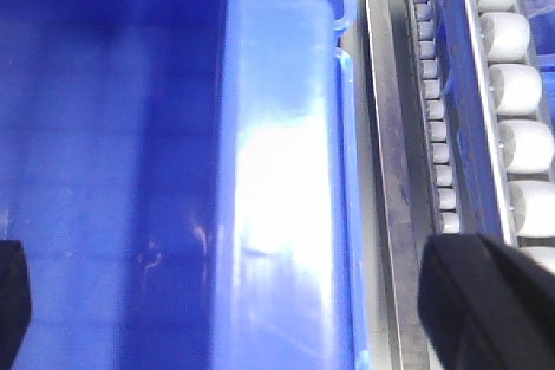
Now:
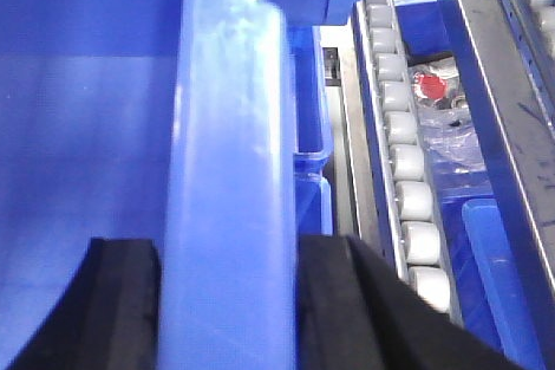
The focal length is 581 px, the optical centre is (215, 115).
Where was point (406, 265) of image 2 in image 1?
[516, 244]
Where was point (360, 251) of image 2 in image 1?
on the gripper
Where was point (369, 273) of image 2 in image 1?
on the gripper
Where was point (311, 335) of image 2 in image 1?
on the gripper
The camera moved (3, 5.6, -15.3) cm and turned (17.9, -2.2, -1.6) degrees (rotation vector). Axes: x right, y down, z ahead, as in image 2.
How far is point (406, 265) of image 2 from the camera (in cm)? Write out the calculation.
Match in image 1: (516, 244)
Lens distortion: small
With the camera's turn undone = (516, 244) rotated by (-17.9, 2.2, 1.6) degrees = (582, 473)
Parallax in y = 473 − 265 = 208 px
Pixels from centre = 473 − 115 = 358 px
Depth = (focal length × move down − pixels from centre × move ahead) / parallax = (581 × 5.6 − 358 × (-15.3)) / 208 = (3253.6 − (-5477.4)) / 208 = 8731 / 208 = 42.0 cm
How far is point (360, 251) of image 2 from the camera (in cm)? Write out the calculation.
Match in image 1: it moves with the camera, so can't triangulate
Depth by eye ≈ 10.3 cm
